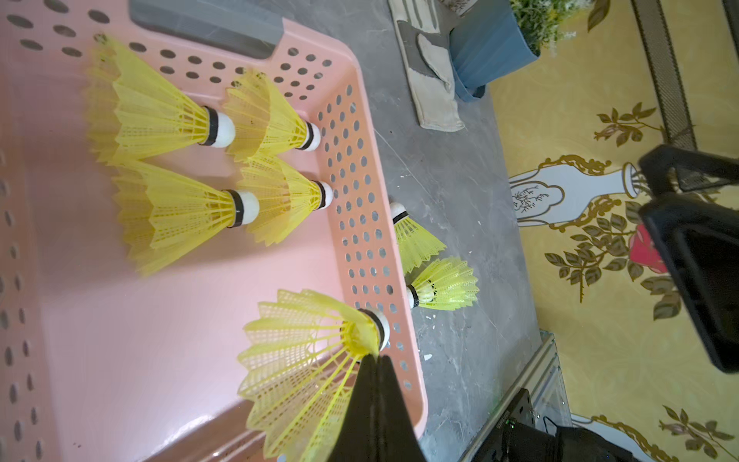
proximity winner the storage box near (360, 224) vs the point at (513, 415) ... The storage box near (360, 224).
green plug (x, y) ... Not in this picture.
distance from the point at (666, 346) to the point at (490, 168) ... 45.8 cm.
